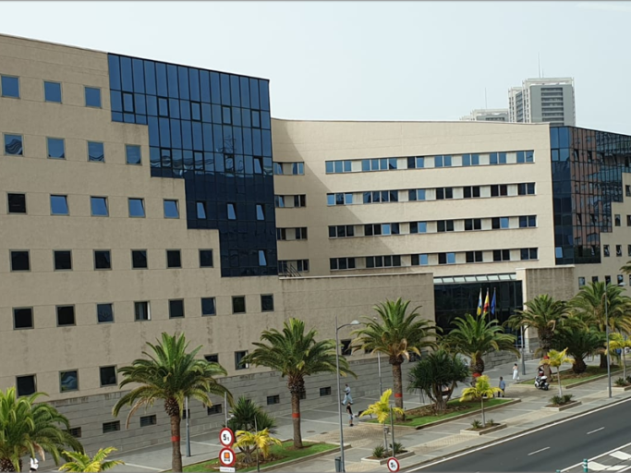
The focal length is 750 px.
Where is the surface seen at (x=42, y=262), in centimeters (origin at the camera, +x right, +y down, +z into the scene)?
(-1760, 170, 4755)

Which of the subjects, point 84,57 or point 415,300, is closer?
point 84,57

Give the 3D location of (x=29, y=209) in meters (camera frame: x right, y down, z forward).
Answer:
(-18.28, -1.74, 47.10)

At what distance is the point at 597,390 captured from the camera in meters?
63.5

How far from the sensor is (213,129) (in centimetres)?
5770

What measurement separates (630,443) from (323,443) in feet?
59.6

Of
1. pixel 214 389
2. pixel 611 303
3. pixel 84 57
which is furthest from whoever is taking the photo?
pixel 611 303

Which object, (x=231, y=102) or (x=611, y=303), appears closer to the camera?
(x=231, y=102)

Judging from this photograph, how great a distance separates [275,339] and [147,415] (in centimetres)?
1113

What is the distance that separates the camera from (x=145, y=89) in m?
53.8

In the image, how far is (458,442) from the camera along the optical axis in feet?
158

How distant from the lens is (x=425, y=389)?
56.8 meters

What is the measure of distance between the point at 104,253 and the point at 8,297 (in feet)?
24.2

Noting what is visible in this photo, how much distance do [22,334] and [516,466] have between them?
30198mm

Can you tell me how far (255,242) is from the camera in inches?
2363

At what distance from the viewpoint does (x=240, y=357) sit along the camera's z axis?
2278 inches

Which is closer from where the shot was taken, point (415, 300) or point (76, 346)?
point (76, 346)

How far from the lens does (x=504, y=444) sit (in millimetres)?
46798

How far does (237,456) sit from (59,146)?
2311cm

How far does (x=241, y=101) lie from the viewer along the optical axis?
60.0m

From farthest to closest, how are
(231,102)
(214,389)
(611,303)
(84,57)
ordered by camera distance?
(611,303) → (231,102) → (84,57) → (214,389)

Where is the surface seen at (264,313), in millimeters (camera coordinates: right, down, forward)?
(-4080, 6171, 59993)

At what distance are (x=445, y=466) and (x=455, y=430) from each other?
960cm
